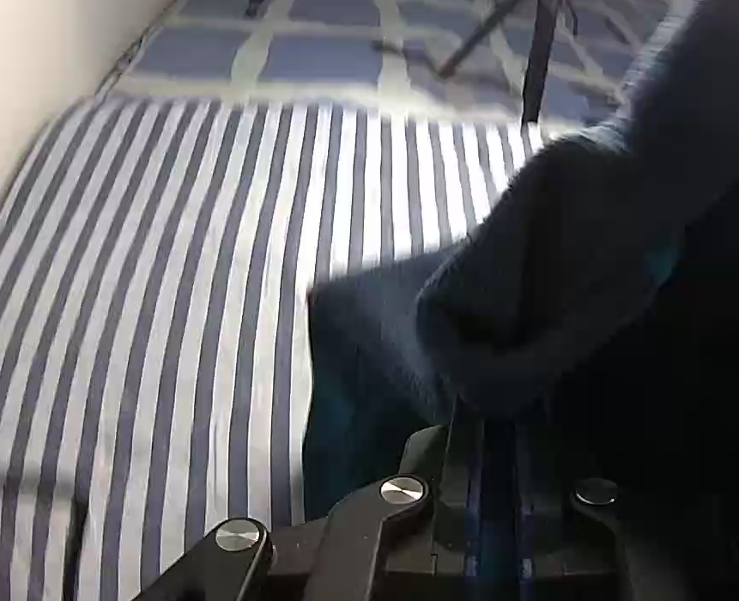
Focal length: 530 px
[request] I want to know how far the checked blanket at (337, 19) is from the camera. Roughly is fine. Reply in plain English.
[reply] From the viewpoint of this photo, the checked blanket at (337, 19) is 61 centimeters away.
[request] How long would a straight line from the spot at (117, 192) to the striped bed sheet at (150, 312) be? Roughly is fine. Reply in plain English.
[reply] A string stretched from the spot at (117, 192) to the striped bed sheet at (150, 312) would measure 12 centimeters.
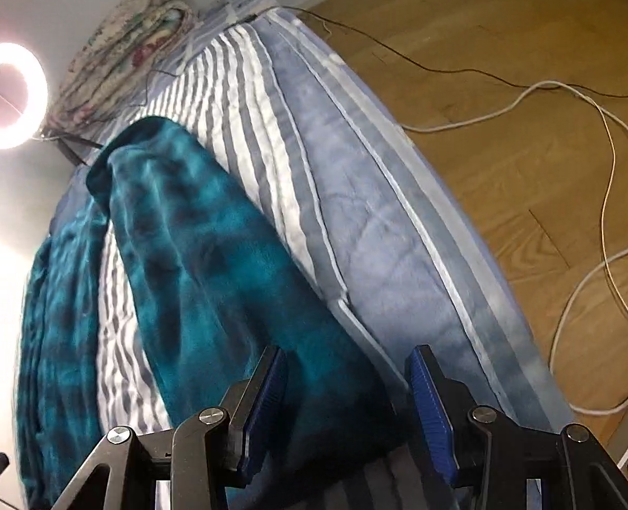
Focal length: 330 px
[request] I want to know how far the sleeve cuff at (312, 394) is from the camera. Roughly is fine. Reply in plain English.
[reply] From the viewpoint of this photo, the sleeve cuff at (312, 394) is 11 centimeters away.
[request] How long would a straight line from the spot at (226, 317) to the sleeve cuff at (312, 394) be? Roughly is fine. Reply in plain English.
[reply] A string stretched from the spot at (226, 317) to the sleeve cuff at (312, 394) would measure 6 centimeters.
